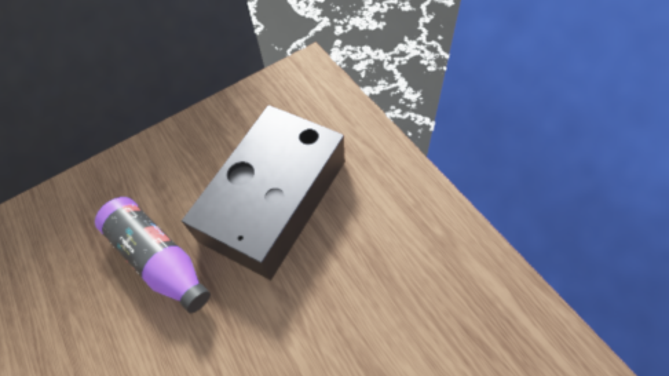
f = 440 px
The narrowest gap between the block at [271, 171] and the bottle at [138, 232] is 2 cm.
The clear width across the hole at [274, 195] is 2 cm.
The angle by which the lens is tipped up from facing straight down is 32 degrees.
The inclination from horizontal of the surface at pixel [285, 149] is 0 degrees.
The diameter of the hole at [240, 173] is 3 cm.
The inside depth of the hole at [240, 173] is 1 cm.
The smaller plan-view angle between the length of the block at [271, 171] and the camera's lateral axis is 62 degrees.
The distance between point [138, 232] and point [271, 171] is 16 cm.
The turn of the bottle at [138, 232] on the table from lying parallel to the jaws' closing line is 44 degrees.
